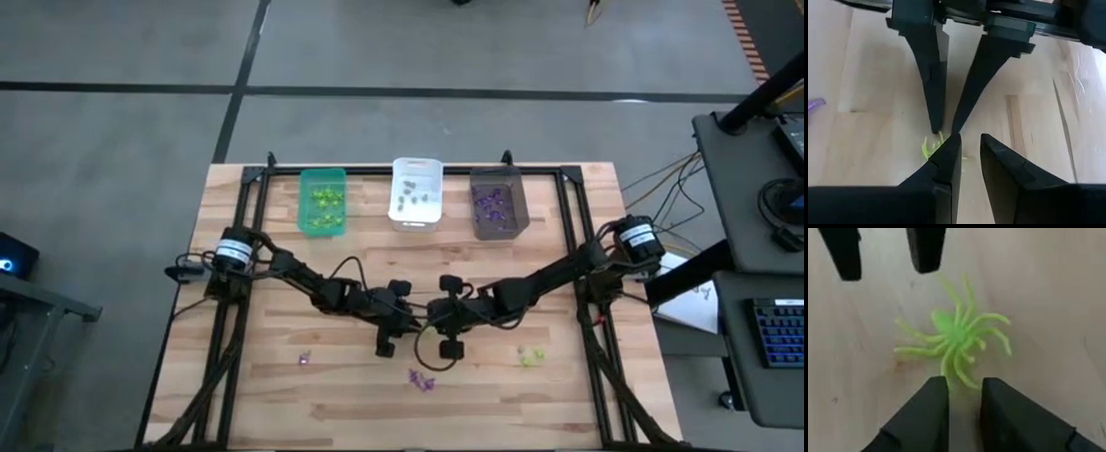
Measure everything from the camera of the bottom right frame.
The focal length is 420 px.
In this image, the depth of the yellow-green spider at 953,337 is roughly 122 millimetres.
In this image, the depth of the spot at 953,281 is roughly 134 millimetres.
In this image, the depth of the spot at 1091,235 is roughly 146 millimetres.
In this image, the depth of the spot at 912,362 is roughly 118 millimetres.
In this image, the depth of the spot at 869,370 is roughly 116 millimetres.
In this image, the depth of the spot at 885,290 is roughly 131 millimetres.
